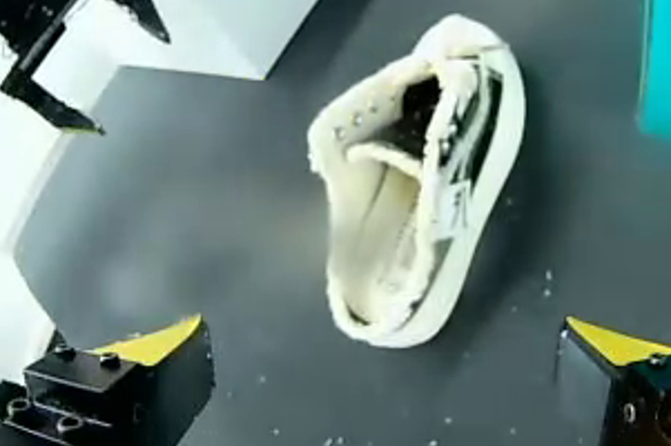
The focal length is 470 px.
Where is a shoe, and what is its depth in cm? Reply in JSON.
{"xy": [442, 163], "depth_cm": 27.4}
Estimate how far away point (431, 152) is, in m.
0.267
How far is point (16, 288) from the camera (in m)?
1.274
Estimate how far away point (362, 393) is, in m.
0.299
